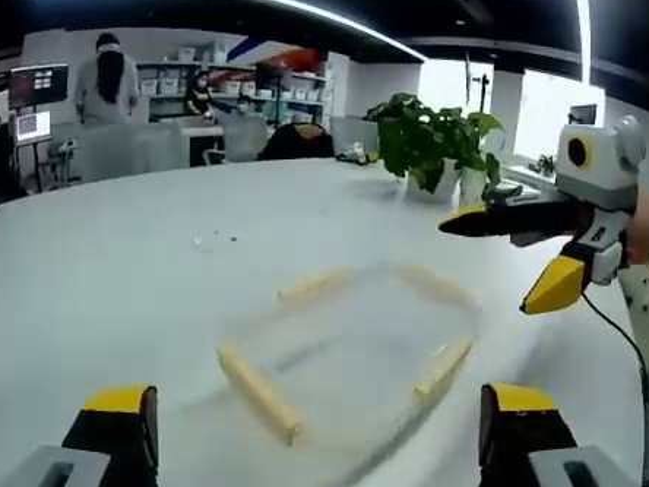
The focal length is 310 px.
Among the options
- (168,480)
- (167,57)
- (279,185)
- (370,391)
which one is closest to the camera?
(168,480)

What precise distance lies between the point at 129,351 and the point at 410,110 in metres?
0.773

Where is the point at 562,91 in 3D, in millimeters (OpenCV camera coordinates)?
(4144, -2684, 3734)

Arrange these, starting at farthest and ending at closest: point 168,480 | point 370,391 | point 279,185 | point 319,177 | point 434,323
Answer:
1. point 319,177
2. point 279,185
3. point 434,323
4. point 370,391
5. point 168,480

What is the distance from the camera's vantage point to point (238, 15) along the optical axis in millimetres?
4147

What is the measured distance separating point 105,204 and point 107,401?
0.656m

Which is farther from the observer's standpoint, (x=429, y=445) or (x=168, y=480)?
(x=429, y=445)

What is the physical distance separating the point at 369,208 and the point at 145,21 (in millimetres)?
5600

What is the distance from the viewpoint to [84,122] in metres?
1.610

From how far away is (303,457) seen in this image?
0.533ft

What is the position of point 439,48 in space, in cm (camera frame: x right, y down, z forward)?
(221.9, -381.5, 489.7)

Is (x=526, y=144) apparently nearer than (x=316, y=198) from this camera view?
No

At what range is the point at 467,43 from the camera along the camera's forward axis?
431.6cm

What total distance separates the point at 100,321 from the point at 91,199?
517mm

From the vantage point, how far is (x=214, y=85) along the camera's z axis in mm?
4769

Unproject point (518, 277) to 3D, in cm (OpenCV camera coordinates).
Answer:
(31.2, 5.4, 42.8)

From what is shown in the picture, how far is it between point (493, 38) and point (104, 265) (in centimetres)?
604.1

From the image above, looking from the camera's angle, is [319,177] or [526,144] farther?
[526,144]

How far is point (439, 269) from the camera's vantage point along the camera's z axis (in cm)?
42.6

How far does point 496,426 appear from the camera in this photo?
0.071m

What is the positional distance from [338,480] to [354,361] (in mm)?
113

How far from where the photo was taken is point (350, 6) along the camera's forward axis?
12.756 ft

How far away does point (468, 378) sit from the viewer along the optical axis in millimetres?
234
